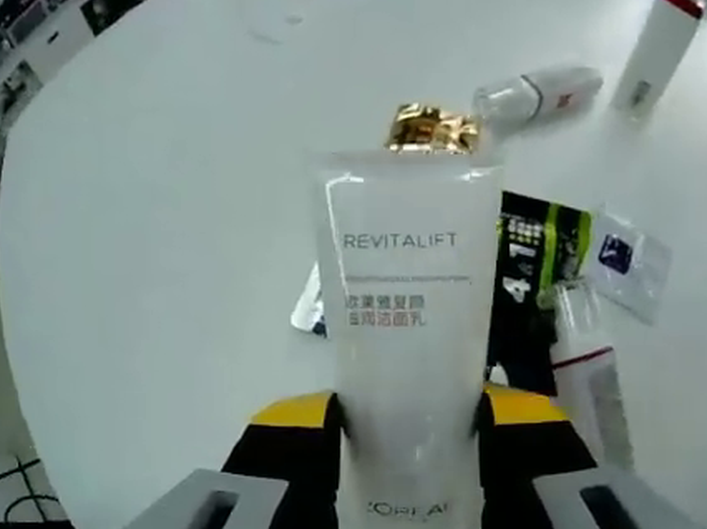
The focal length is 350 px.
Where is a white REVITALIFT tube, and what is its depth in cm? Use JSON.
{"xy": [405, 218], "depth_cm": 8.2}
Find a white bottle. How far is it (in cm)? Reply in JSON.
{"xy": [659, 52], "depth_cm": 18.4}
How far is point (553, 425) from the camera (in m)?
0.078
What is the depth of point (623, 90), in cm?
24.0
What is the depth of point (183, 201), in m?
0.228
